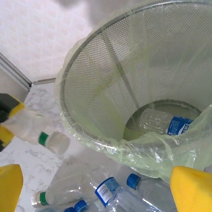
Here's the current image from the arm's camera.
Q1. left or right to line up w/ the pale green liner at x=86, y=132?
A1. To bring the tool in line with the pale green liner at x=86, y=132, nudge it left.

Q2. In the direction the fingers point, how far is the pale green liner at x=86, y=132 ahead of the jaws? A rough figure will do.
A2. Along the tool axis, the pale green liner at x=86, y=132 sits beyond the tool tip by 11 centimeters.

